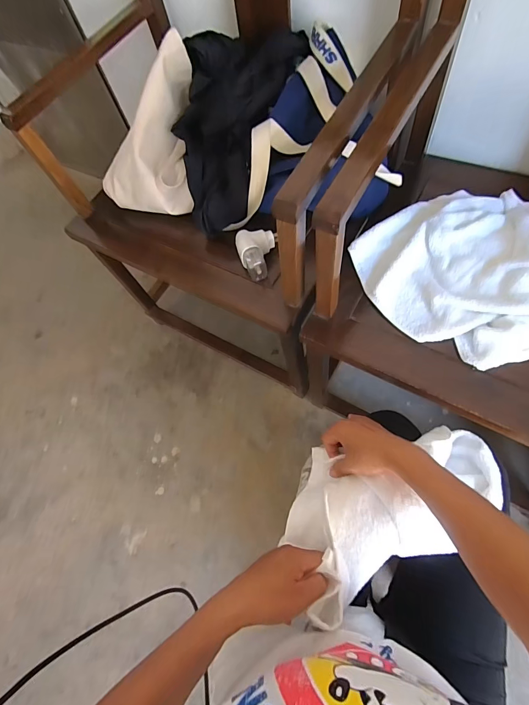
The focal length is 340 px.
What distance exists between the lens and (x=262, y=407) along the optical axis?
3.232ft

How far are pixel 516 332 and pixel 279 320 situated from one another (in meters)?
0.35

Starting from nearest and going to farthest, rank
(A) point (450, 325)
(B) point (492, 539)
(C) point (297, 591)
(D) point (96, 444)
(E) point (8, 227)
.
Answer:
(B) point (492, 539)
(C) point (297, 591)
(A) point (450, 325)
(D) point (96, 444)
(E) point (8, 227)

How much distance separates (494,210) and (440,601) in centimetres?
61.0

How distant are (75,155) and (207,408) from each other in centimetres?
139.1

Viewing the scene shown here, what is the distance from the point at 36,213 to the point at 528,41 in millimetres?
1740

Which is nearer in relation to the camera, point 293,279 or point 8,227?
point 293,279

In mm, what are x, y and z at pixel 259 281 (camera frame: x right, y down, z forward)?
(-9, -129, 628)

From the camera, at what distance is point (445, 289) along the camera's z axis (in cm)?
53.7

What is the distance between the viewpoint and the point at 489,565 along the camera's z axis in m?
0.32

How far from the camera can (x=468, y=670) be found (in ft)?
1.40

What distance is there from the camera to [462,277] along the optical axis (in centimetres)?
54.3

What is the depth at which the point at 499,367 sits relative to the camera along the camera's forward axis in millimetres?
492

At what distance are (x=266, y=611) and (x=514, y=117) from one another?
2.648 feet

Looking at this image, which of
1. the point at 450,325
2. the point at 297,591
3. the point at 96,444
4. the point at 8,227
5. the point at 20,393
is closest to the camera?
the point at 297,591

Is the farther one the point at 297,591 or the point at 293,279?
the point at 293,279

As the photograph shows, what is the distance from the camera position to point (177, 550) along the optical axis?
87.0 cm

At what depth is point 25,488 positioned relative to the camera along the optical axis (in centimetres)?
98.9

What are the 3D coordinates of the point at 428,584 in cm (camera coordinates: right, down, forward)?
(23.4, 33.3, 49.4)

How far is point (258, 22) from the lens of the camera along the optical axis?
627 mm

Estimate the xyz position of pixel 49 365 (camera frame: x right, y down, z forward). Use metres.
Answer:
(-0.724, 0.045, 1.160)

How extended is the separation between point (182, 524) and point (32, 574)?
1.341 ft

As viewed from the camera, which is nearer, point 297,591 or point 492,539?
point 492,539
